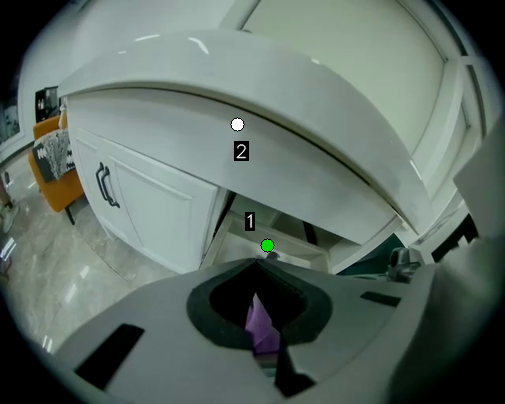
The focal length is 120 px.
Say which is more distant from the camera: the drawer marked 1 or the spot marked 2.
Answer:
The drawer marked 1
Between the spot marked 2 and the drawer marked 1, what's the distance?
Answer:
Around 23.9 centimeters
